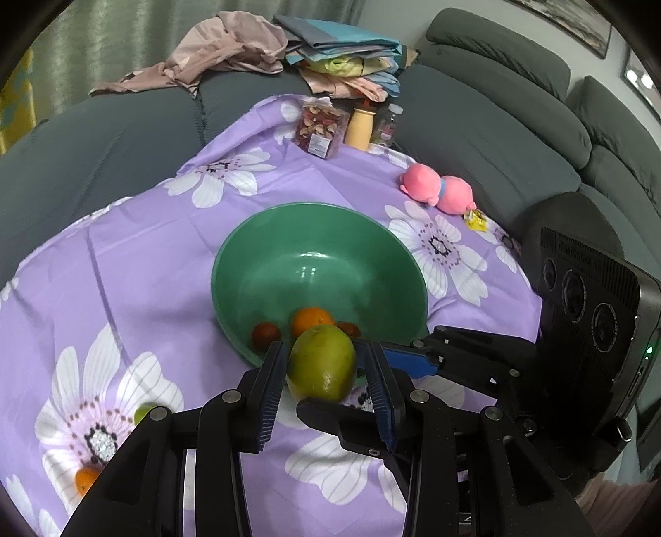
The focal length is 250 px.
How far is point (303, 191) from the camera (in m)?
0.414
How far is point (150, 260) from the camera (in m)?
0.278
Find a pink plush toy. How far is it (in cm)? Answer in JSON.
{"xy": [448, 193], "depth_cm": 48.8}
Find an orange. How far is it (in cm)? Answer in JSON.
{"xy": [306, 317], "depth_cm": 23.9}
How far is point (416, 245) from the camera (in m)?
0.413
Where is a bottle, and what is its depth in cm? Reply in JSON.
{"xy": [384, 133], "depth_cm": 60.5}
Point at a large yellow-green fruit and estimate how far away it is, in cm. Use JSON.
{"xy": [322, 358], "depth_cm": 11.0}
